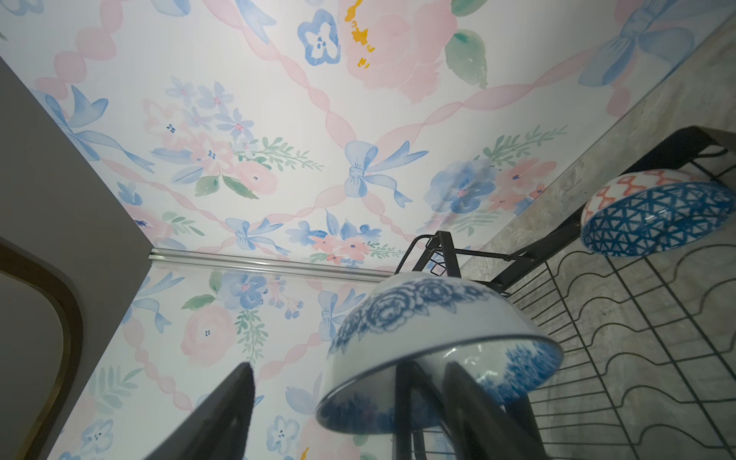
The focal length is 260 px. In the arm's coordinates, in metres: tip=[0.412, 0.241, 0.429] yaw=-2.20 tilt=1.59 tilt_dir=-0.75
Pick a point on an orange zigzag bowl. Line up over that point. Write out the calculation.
Orange zigzag bowl: pixel (637, 185)
Spot straight below the gripper: (351, 378)
Gap right in the picture: about 0.079 m
Gap up in the picture: about 0.189 m
Picture right, in the arm's axes = (cos(yaw), sin(yaw)) = (cos(-2.20), sin(-2.20)) = (-0.589, -0.808)
Picture up, in the arm's axes = (-sin(yaw), cos(yaw)) = (0.808, -0.589)
Move = gap right * picture right + gap up * picture up = 0.079 * (-0.589, -0.808) + 0.189 * (0.808, -0.589) = (0.106, -0.175) m
New position = tip + move = (0.412, 0.241) + (0.106, -0.175) = (0.518, 0.066) m
Distance to move = sqrt(0.106^2 + (-0.175)^2) = 0.205 m
Lined up before moving (within 0.02 m)? 0.205 >= 0.02, so no
